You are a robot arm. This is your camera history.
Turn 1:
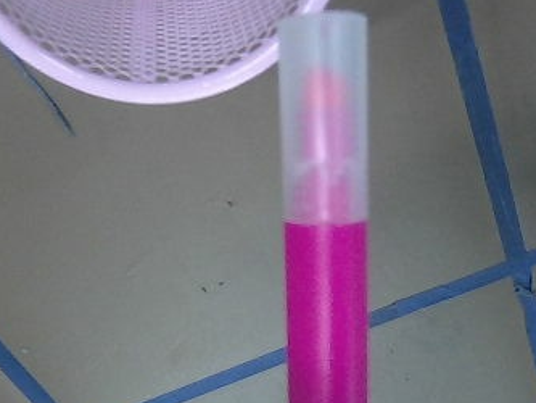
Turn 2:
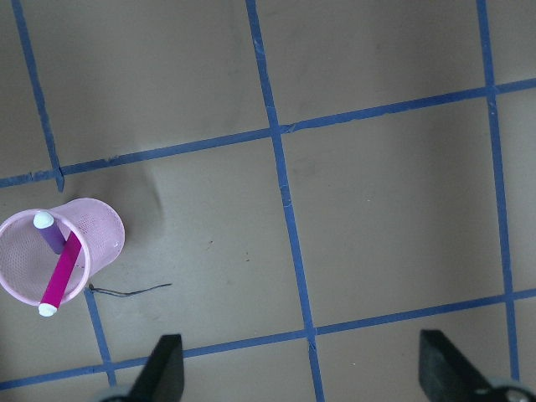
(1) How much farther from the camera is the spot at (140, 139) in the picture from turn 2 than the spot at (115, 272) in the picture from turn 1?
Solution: 3.9 in
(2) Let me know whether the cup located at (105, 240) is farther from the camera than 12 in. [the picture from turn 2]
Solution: yes
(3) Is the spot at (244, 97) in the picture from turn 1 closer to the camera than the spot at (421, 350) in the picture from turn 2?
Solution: no
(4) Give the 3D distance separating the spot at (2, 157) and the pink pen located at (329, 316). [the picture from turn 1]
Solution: ~7.8 in
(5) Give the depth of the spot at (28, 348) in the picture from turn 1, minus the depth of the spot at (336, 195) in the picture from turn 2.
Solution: -3.7 in
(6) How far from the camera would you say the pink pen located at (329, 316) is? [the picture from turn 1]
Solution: ~5.3 in
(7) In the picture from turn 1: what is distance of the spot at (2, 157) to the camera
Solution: ~11.6 in
